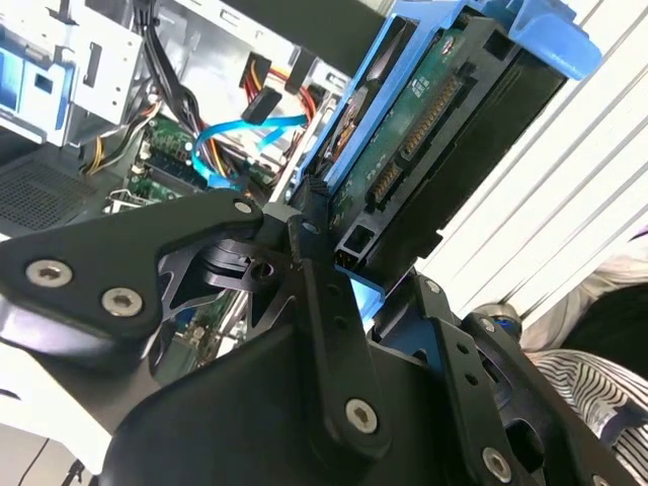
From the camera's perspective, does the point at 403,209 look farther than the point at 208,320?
No

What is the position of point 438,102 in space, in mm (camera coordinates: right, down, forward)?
(29, -35, 101)

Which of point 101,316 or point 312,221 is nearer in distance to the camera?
point 101,316

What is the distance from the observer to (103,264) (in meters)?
0.07

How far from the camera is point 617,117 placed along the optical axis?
39.5 cm

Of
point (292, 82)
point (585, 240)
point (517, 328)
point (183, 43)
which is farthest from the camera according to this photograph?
point (517, 328)

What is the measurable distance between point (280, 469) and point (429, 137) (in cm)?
8.3

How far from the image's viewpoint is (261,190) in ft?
1.25

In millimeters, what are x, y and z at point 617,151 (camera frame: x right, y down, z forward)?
(305, -93, 411)

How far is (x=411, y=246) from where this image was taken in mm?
120

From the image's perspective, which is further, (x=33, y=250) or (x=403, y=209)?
(x=403, y=209)

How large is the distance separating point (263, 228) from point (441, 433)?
0.07 metres

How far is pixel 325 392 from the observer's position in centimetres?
6.4

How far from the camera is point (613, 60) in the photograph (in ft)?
1.22

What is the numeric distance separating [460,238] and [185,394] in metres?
0.46

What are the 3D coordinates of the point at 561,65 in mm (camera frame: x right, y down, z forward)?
(53, -39, 88)

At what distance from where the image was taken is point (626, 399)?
607 millimetres

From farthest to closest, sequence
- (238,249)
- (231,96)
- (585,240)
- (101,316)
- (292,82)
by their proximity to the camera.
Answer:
(585,240) → (231,96) → (292,82) → (238,249) → (101,316)

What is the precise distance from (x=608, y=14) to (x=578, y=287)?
552 millimetres

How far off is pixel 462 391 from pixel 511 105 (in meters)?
0.07

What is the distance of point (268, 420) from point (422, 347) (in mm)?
49

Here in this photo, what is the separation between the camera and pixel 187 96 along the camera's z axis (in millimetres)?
344

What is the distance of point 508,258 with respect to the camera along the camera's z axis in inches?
19.18
